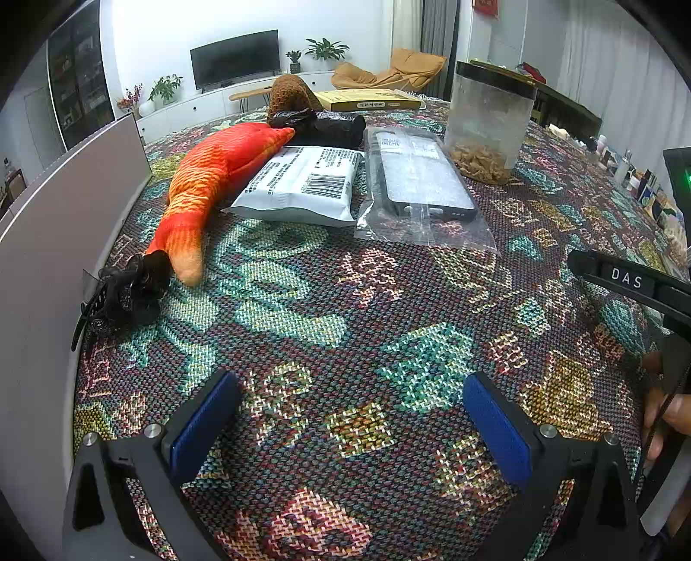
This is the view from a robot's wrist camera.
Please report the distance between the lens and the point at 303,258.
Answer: 6.0 inches.
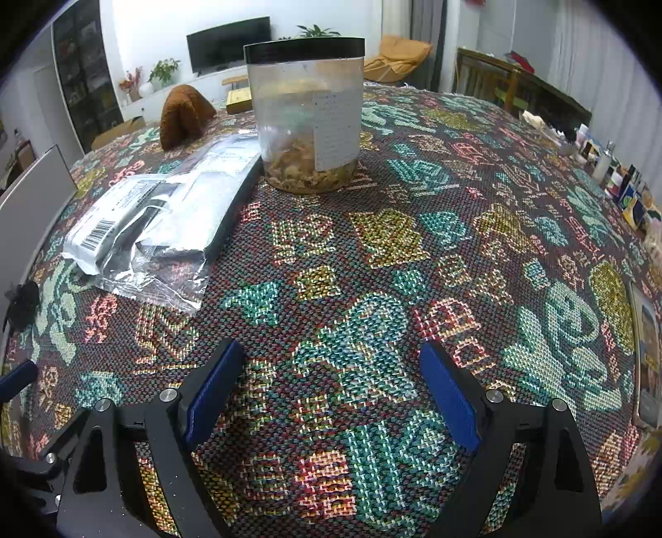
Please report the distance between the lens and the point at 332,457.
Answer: 3.3 inches.
